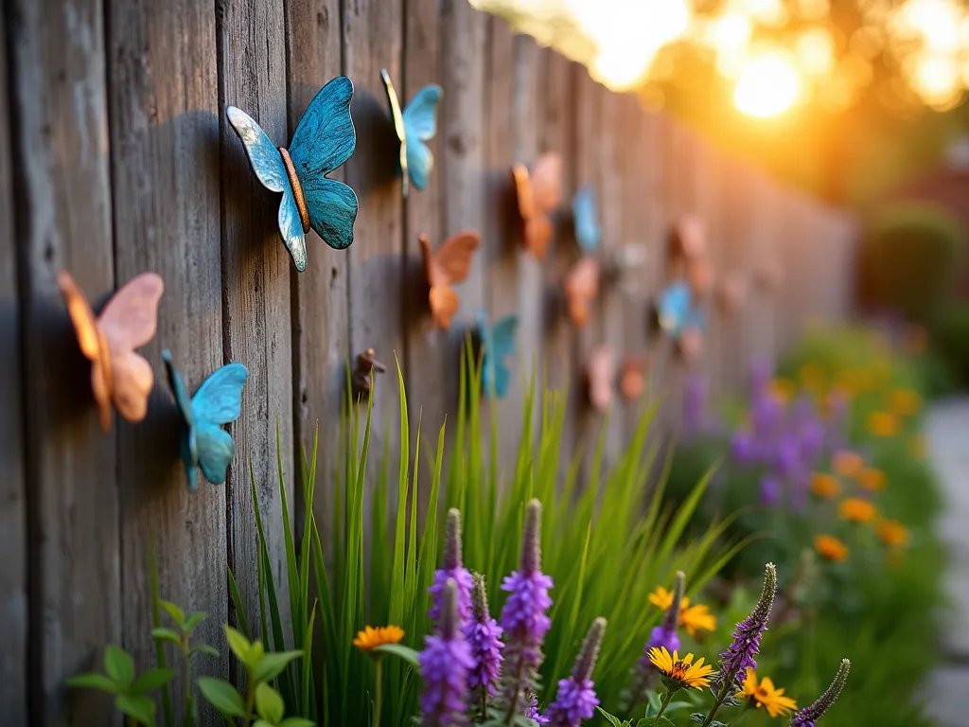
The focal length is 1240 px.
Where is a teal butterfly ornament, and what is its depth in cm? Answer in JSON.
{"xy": [308, 168], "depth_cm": 105.5}
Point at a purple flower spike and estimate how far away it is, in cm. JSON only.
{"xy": [749, 634], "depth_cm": 93.1}
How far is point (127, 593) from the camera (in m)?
0.929
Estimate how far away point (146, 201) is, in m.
0.934
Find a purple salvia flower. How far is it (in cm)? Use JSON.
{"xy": [524, 614], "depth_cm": 83.9}
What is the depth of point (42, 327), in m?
0.860
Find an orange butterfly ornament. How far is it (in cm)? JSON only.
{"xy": [117, 342], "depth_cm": 88.7}
